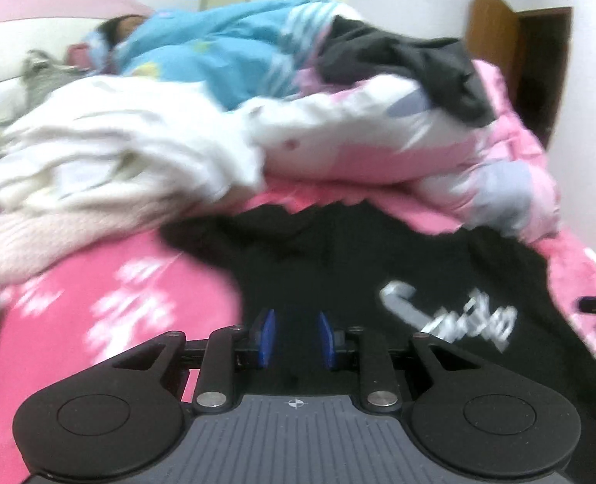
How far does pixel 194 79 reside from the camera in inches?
16.79

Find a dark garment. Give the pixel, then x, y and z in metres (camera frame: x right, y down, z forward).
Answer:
(411,68), at (0.179, -0.275, 0.370)

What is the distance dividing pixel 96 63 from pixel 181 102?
764mm

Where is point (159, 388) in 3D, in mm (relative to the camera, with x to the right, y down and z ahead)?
(-35, 37, 60)

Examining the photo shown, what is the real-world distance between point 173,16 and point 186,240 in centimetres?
63.1

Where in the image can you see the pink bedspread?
(103, 303)

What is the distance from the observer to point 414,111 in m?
0.38

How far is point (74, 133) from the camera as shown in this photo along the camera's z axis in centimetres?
23.9

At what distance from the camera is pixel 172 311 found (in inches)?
8.46

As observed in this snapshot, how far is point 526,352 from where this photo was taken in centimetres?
21.5

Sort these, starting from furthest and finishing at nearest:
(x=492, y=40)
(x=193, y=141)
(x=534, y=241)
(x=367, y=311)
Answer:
(x=492, y=40)
(x=534, y=241)
(x=193, y=141)
(x=367, y=311)

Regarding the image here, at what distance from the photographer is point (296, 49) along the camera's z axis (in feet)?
1.61

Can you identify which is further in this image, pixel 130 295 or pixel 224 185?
pixel 224 185

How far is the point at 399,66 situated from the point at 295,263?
352mm

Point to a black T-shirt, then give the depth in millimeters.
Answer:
[373, 264], 306 millimeters

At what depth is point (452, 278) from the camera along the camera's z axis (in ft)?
1.00

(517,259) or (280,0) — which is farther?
(280,0)

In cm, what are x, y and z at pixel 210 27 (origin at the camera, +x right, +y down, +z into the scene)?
(-18.9, -46.7, 48.0)

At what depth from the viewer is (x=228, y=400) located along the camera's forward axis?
6.0cm

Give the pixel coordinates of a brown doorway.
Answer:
(527, 52)

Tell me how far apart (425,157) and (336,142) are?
160mm
